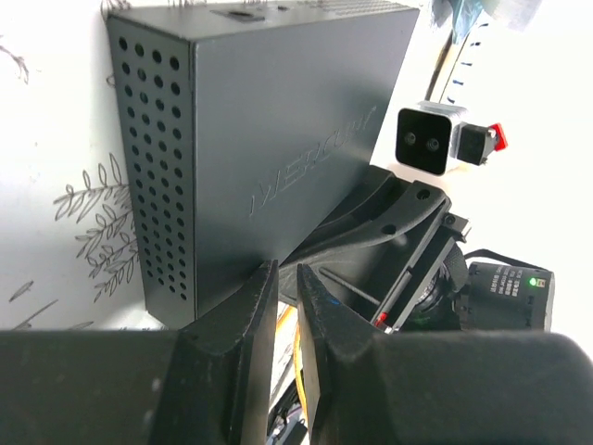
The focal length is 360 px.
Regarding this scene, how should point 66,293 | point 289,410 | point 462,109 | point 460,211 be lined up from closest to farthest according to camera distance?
point 66,293 → point 462,109 → point 289,410 → point 460,211

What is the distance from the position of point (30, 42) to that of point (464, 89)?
0.689 meters

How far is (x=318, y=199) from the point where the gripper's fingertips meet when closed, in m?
0.043

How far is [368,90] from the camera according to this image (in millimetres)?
163

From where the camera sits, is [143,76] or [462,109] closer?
[143,76]

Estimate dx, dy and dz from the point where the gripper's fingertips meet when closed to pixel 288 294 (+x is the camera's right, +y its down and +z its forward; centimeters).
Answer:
(0.1, 1.7, 3.6)

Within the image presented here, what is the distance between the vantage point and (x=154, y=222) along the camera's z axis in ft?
0.334

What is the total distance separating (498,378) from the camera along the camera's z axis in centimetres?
3.1

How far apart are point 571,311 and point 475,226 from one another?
8.61 inches

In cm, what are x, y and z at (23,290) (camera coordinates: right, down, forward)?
(-6.4, 1.6, 8.6)

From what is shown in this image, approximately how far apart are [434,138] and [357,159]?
0.229ft

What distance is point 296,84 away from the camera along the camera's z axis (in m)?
0.106

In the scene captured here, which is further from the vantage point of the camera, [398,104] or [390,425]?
[398,104]

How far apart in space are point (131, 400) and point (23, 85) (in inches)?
2.61

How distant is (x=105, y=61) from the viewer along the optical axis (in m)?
0.079

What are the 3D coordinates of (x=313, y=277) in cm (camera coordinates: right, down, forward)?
(0.8, 1.7, 12.3)

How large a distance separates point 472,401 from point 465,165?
24.6 cm

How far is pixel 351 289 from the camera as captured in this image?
0.211 meters

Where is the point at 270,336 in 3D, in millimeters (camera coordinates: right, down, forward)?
(-6, 36, 119)

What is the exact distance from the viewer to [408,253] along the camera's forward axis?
0.216 metres

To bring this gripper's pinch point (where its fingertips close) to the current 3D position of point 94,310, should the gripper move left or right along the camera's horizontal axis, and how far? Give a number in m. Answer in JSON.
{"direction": "left", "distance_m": 0.058}

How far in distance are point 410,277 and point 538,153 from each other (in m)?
0.526

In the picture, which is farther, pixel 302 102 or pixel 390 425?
pixel 302 102

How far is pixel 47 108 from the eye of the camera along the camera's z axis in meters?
0.073

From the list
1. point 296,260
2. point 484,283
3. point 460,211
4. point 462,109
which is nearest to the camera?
point 296,260

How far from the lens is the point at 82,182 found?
0.286 ft

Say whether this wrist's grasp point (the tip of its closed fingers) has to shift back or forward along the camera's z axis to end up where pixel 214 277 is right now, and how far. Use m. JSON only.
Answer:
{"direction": "back", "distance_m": 0.034}
